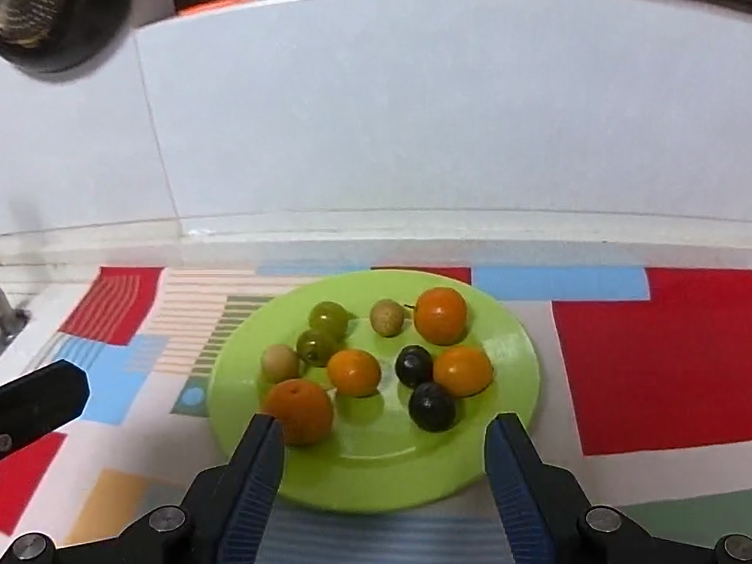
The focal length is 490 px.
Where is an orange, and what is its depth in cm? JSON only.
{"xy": [303, 408], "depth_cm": 27.5}
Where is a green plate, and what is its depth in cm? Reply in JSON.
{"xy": [378, 462], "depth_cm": 27.3}
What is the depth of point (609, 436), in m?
0.278
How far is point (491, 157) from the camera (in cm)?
37.7
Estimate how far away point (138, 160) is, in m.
0.409
